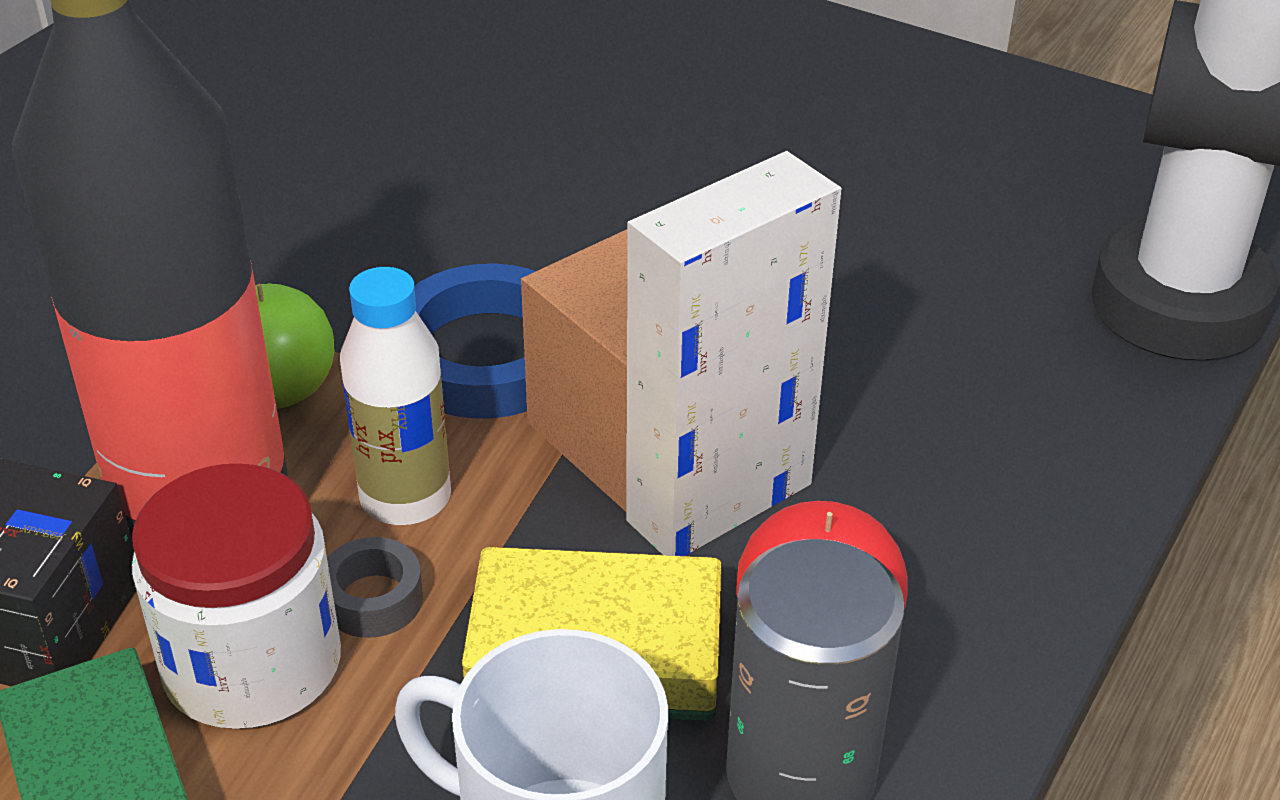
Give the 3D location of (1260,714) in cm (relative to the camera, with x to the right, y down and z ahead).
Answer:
(61.9, 31.4, 174.9)

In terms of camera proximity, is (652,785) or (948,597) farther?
(948,597)

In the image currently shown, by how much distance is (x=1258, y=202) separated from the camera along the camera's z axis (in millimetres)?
953

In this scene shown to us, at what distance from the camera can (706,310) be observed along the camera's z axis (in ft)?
2.551

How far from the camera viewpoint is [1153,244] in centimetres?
98.3

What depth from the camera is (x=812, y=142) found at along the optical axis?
115.7 cm

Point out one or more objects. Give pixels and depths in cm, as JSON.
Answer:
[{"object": "box", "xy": [726, 350], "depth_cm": 80.3}]

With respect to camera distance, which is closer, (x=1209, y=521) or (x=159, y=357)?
(x=159, y=357)

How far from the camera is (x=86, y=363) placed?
774 mm

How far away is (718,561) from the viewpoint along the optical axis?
2.730 feet

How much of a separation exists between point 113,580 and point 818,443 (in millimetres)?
367

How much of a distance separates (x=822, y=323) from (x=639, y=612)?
0.164 meters

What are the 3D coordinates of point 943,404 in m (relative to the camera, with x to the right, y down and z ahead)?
(0.167, 0.002, 0.964)

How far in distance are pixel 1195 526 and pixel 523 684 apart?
1392mm

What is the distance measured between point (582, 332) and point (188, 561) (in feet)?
0.731

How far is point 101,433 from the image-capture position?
805mm

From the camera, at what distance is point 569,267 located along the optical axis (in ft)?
2.913

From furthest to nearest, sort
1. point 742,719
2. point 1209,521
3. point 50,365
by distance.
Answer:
point 1209,521 > point 50,365 > point 742,719
